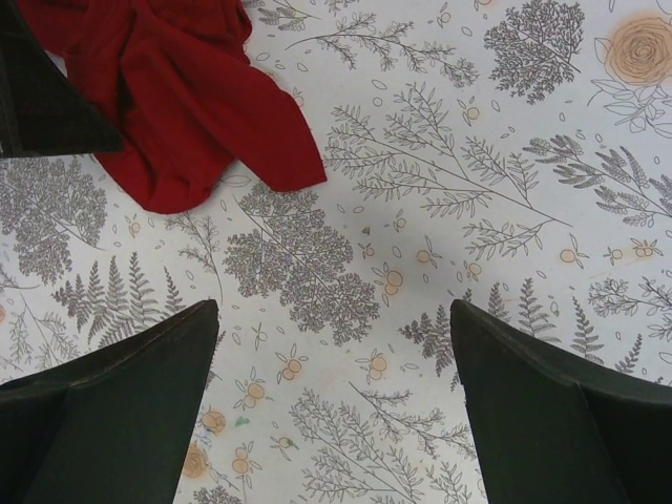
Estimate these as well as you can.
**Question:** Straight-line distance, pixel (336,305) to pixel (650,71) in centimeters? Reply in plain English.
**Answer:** It's about 23.8 centimetres.

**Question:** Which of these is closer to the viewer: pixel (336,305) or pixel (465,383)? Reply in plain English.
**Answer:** The closer one is pixel (465,383).

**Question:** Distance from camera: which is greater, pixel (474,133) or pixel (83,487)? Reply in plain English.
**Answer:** The more distant is pixel (474,133).

